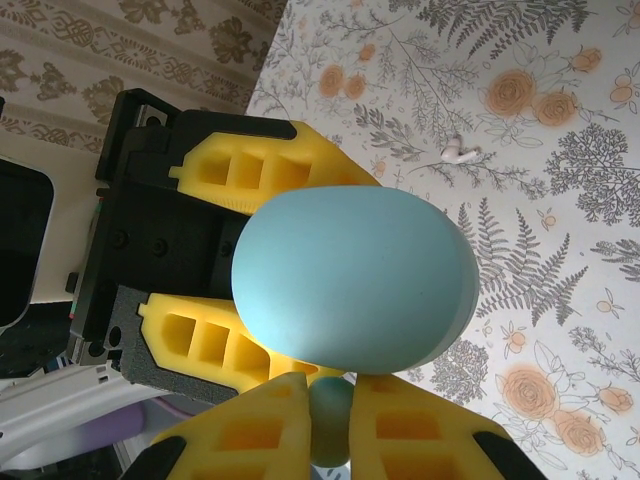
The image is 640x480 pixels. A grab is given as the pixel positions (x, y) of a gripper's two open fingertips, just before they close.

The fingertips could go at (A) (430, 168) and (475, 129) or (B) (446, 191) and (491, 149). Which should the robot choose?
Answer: A

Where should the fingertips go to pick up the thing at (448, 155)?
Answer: [[438, 179], [474, 125]]

